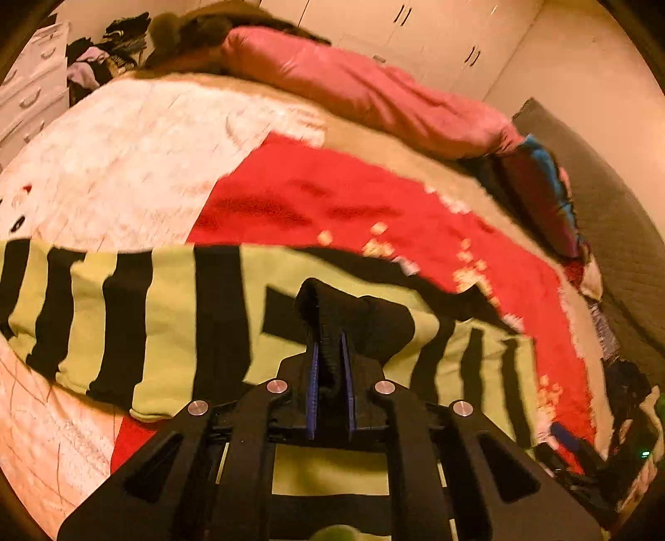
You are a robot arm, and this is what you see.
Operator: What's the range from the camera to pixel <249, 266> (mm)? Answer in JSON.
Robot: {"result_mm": 218}
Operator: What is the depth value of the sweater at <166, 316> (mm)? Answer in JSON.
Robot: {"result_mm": 166}
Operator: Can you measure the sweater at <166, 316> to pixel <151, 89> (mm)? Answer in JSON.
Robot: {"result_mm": 618}
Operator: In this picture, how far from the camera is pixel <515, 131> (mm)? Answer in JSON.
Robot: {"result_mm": 643}
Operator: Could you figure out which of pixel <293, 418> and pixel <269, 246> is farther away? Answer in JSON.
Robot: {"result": "pixel <269, 246>"}
